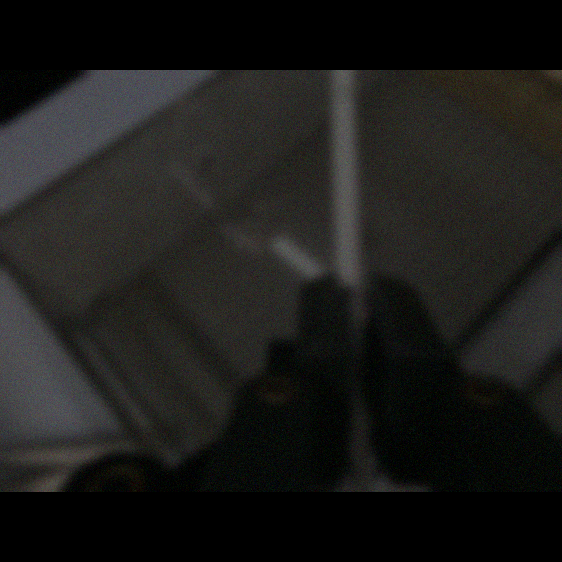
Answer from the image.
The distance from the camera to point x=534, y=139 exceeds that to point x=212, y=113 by 0.04 m.
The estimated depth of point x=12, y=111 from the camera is 0.35 m.
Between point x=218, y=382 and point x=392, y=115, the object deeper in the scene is point x=392, y=115.
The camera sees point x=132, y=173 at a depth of 0.22 m.
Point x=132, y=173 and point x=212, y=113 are 0.05 m apart.
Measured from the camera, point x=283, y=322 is 0.24 m away.
